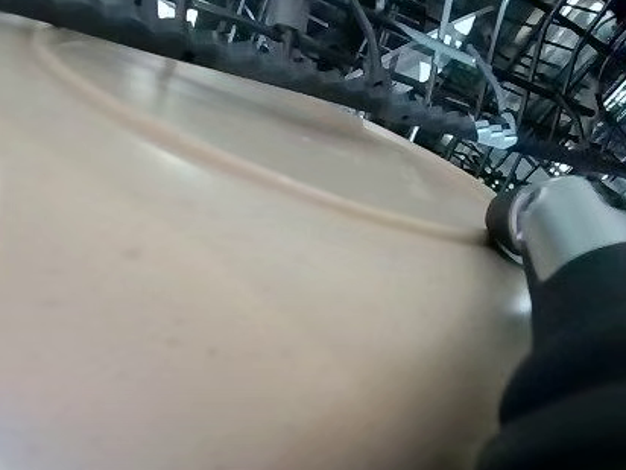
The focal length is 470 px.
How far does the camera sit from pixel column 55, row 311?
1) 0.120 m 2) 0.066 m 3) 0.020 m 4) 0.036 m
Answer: 2
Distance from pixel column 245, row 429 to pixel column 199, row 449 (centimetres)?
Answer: 0.6 cm
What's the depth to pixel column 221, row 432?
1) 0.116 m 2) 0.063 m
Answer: 2
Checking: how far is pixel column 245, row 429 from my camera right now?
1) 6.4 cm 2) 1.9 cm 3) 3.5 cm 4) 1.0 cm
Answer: 1
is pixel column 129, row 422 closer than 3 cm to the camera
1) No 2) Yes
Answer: 1
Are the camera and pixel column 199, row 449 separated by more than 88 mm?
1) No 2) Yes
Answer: 1
